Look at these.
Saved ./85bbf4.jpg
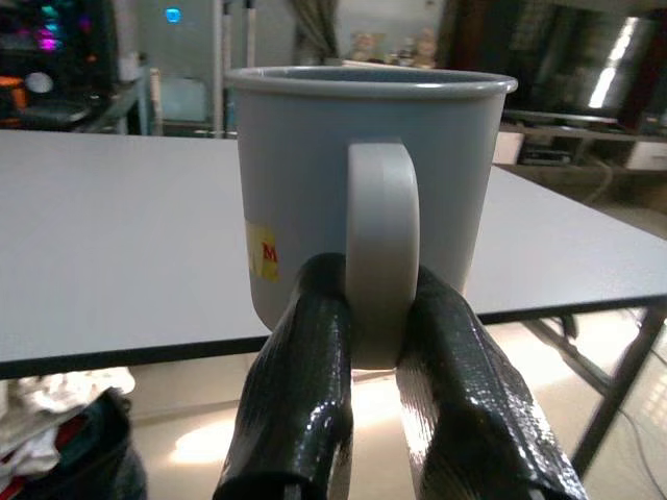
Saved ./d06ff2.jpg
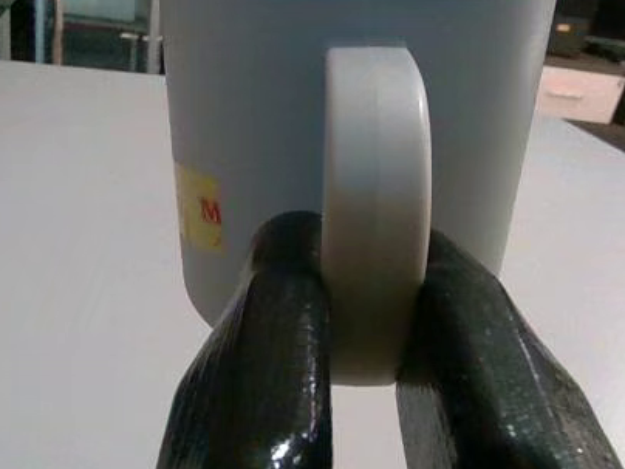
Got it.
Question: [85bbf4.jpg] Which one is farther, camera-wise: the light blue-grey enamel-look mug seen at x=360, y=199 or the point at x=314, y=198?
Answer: The point at x=314, y=198.

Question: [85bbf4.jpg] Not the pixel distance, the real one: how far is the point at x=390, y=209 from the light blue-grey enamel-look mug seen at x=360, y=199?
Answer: About 0.006 m.

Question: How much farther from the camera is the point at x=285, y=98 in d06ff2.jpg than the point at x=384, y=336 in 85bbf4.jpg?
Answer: 0.023 m.

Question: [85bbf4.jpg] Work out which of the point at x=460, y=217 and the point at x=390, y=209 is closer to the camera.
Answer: The point at x=390, y=209.

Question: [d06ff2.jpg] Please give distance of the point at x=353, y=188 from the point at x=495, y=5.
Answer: About 0.050 m.

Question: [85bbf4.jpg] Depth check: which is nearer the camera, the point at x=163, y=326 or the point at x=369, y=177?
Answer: The point at x=369, y=177.

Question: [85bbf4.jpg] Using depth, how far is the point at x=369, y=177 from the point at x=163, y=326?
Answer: About 0.263 m.

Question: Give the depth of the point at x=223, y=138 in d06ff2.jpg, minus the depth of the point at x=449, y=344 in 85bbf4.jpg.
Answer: 0.052 m.

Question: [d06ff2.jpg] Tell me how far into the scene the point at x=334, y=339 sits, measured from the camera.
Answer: About 0.080 m.

